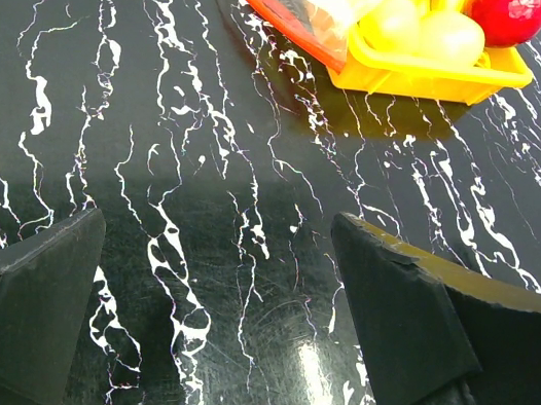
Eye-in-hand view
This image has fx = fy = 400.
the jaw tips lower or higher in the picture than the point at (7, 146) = lower
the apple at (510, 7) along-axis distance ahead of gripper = 0.317 m
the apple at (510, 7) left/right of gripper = right
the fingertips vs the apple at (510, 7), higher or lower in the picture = lower
